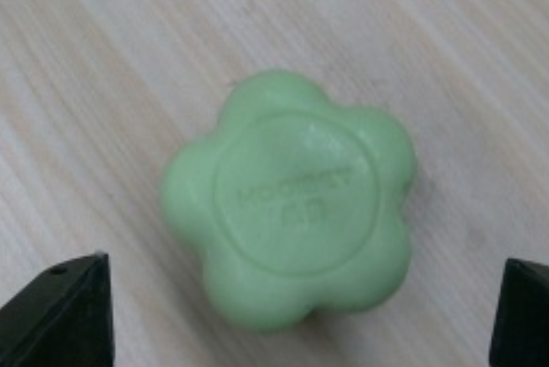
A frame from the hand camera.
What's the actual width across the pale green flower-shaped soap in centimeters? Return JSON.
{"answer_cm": 5.8}
